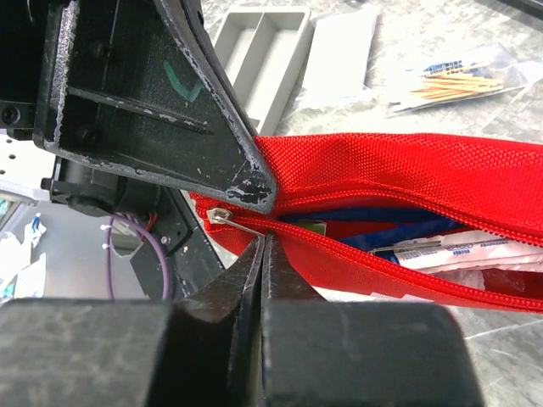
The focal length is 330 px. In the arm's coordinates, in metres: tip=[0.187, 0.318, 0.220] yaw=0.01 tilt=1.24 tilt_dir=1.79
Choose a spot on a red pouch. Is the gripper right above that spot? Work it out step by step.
Red pouch: pixel (484, 182)
Where the gripper would land: (383, 278)
Gap right in the picture ≈ 0.086 m
Gap up in the picture ≈ 0.010 m
Picture right, in the arm's axes = (cos(yaw), sin(yaw)) = (cos(0.01), sin(0.01)) = (1.000, 0.010)
Picture up, in the arm's axes = (-sin(yaw), cos(yaw)) = (-0.010, 1.000)
Move = gap right * picture right + gap up * picture up = 0.086 * (1.000, 0.010) + 0.010 * (-0.010, 1.000) = (0.086, 0.011) m
Goal = tip + move = (0.187, 0.318) + (0.086, 0.011) = (0.273, 0.329) m
Distance to move = sqrt(0.086^2 + 0.011^2) = 0.087 m
Lined up (within 0.02 m)? 0.087 >= 0.02, so no
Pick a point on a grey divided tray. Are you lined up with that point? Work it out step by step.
Grey divided tray: pixel (263, 42)
Where the gripper would land: (383, 278)
Gap right in the picture ≈ -0.123 m
Gap up in the picture ≈ 0.309 m
Picture right, in the arm's axes = (cos(yaw), sin(yaw)) = (cos(0.01), sin(0.01)) = (1.000, 0.010)
Picture up, in the arm's axes = (-sin(yaw), cos(yaw)) = (-0.010, 1.000)
Move = gap right * picture right + gap up * picture up = -0.123 * (1.000, 0.010) + 0.309 * (-0.010, 1.000) = (-0.126, 0.308) m
Goal = tip + move = (0.187, 0.318) + (-0.126, 0.308) = (0.061, 0.626) m
Distance to move = sqrt((-0.126)^2 + 0.308^2) = 0.333 m
Lined up (within 0.02 m)? 0.333 >= 0.02, so no
